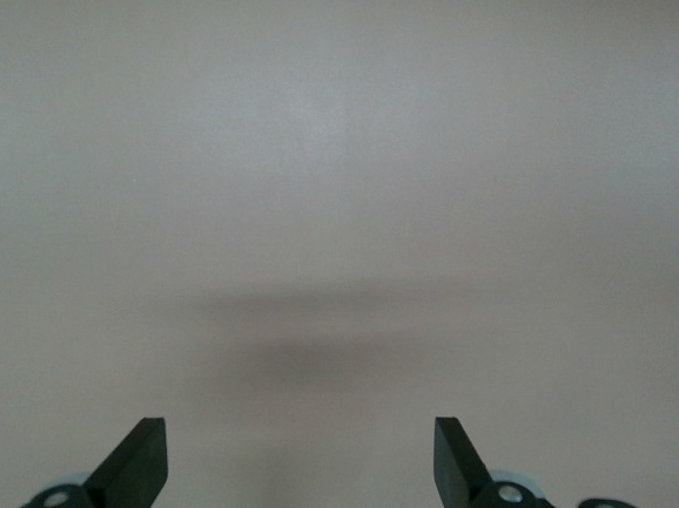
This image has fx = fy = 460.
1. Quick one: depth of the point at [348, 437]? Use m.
about 0.625m
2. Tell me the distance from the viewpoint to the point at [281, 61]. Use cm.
about 55.1cm
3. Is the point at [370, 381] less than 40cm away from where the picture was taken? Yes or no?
no
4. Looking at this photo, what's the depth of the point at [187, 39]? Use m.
about 0.543m
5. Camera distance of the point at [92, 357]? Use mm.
about 595mm
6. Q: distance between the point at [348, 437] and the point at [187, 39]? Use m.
about 0.554m
